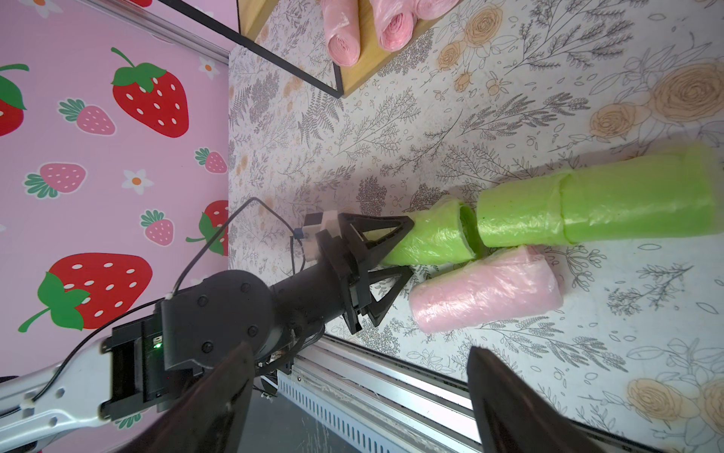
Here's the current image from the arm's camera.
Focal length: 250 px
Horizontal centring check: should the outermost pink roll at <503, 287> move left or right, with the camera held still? left
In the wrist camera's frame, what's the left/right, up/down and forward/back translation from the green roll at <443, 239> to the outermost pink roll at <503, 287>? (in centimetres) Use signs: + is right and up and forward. 4.1, -3.6, -3.4
